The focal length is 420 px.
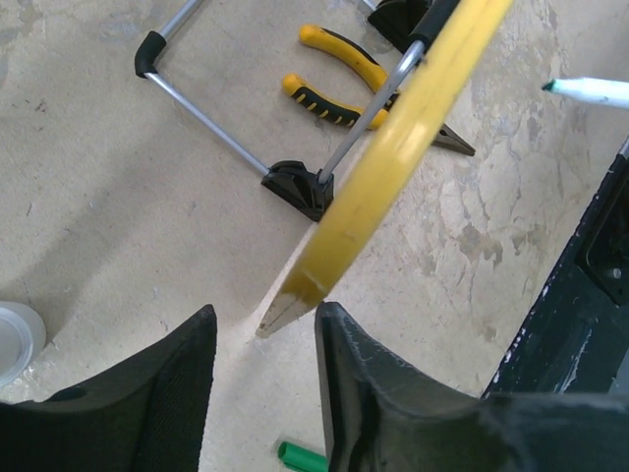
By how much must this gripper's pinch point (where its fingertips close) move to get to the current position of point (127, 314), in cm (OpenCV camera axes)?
(-8.9, 1.8, 8.0)

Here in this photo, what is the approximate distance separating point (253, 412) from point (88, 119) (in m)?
0.194

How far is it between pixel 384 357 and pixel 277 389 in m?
0.182

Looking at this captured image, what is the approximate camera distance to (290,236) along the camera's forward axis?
0.892 feet

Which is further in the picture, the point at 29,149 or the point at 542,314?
the point at 542,314

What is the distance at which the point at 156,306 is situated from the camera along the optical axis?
0.234 meters

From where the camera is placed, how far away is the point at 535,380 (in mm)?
350

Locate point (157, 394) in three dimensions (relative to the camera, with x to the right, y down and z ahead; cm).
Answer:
(-2.7, 2.7, 7.1)

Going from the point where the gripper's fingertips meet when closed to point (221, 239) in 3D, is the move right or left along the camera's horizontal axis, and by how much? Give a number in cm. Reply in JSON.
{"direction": "left", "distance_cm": 4.1}

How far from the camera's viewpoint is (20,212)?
209 millimetres

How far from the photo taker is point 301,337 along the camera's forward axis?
0.884ft

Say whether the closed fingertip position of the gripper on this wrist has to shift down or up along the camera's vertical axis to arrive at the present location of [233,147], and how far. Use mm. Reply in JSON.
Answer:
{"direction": "up", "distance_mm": 79}

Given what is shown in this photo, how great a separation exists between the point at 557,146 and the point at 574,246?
91 mm

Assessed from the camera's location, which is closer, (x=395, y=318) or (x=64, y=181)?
(x=64, y=181)

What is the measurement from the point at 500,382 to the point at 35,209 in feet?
1.123

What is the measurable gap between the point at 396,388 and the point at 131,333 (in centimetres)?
19.4

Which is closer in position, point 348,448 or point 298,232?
point 348,448

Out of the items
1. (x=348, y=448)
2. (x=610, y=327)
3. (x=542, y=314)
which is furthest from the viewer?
(x=610, y=327)

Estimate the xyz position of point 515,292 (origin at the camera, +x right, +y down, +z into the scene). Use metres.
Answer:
(0.165, 0.047, 0.353)

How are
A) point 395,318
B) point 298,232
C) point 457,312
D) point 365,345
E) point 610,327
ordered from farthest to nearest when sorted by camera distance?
point 610,327 → point 457,312 → point 395,318 → point 298,232 → point 365,345

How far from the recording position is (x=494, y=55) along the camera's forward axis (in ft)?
1.194

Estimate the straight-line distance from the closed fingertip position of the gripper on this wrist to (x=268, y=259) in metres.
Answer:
0.118

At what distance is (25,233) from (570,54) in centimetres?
47.0

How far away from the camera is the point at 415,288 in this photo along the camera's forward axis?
31.0 cm

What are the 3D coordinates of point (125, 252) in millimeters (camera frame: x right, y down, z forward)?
(-105, 9, 229)

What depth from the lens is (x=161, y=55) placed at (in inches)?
9.68

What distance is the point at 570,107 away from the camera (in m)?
0.401
